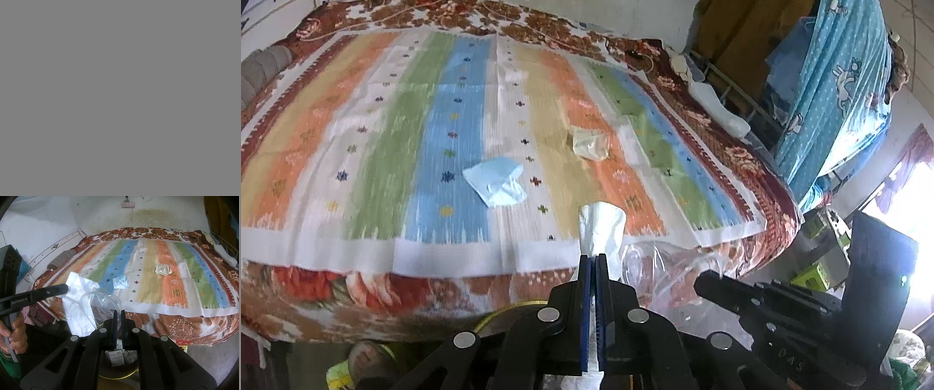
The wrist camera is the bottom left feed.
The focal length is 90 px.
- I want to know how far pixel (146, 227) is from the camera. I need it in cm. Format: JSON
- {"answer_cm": 99.8}
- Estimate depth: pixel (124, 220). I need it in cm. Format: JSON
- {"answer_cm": 103.2}
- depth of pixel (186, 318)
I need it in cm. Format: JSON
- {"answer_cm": 24.9}
